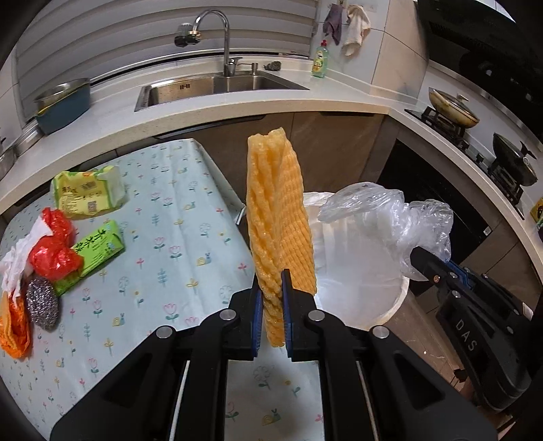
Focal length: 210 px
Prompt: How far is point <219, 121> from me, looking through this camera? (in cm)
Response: 47.2

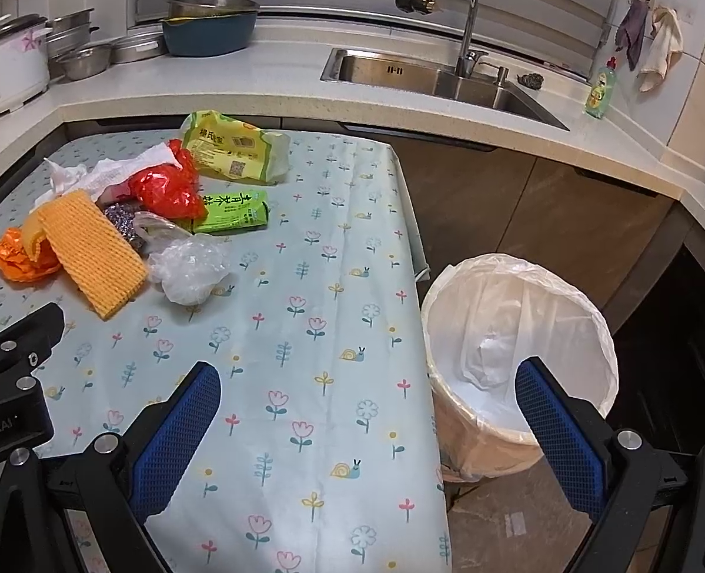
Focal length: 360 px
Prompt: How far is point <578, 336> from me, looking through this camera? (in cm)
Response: 41.1

